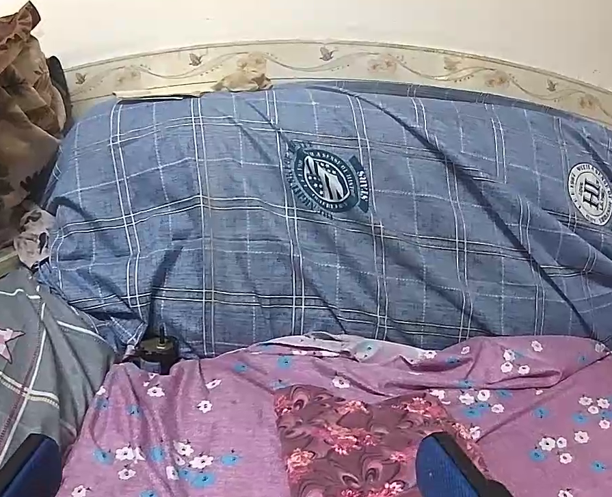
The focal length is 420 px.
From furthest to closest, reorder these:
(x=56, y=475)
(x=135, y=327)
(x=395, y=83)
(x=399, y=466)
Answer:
(x=395, y=83), (x=135, y=327), (x=399, y=466), (x=56, y=475)

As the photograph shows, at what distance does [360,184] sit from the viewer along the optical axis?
0.68m

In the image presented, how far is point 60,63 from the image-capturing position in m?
0.85

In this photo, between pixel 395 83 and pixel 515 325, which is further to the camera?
pixel 395 83

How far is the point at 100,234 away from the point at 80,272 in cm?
7.4

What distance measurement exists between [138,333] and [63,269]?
0.585 ft

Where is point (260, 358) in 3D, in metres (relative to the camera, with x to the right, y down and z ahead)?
(-0.069, 0.167, 0.625)

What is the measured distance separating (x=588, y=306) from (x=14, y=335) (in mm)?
976

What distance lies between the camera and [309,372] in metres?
0.60

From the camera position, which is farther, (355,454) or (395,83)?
(395,83)

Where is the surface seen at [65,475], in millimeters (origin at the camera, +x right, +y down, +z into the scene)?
(-258, 244, 356)

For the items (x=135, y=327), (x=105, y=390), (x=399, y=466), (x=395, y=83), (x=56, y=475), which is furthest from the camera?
(x=395, y=83)

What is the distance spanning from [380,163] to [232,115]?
0.861 feet

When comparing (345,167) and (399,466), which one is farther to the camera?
(345,167)

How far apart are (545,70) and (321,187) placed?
75.9cm

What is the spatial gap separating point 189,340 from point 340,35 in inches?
29.09

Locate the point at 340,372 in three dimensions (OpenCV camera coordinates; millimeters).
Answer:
(53, 176, 586)

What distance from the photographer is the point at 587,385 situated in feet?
1.81

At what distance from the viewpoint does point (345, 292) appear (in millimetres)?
665

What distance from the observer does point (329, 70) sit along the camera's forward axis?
0.90 meters

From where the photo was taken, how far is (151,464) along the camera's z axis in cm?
39.0

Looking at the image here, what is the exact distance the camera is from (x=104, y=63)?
86.8cm

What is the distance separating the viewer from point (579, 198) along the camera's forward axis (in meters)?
0.70
